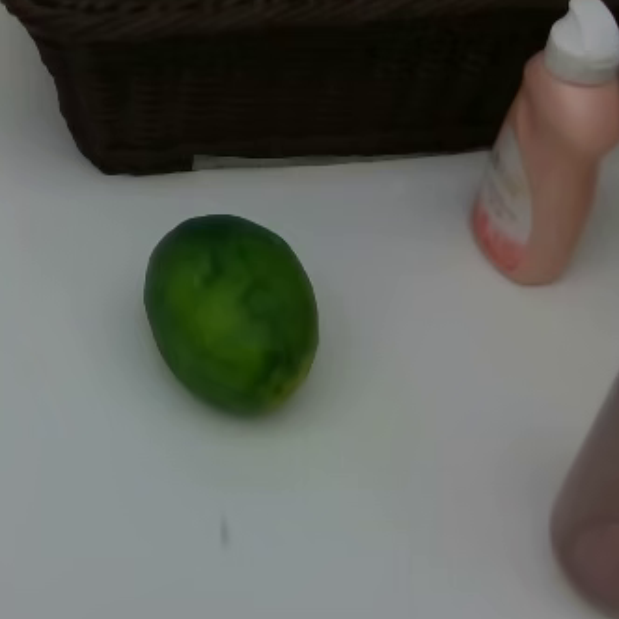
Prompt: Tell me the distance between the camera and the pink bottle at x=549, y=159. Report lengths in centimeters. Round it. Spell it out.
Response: forty-four centimetres

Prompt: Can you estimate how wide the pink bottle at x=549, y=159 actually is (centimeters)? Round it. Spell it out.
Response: four centimetres

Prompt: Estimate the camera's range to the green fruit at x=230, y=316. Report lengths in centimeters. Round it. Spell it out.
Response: forty-two centimetres

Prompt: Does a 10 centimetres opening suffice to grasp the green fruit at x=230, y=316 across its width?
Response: yes

